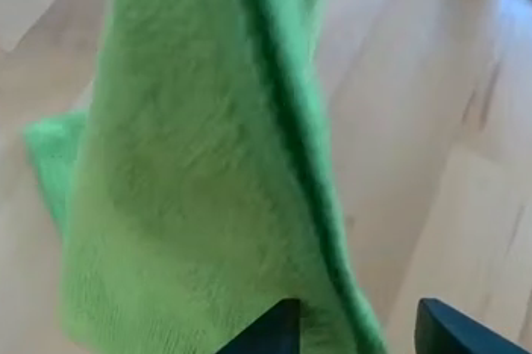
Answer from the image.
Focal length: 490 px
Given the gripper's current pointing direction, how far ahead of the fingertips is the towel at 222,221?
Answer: Close to 2.6 cm.
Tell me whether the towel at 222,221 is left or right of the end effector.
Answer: That's left.
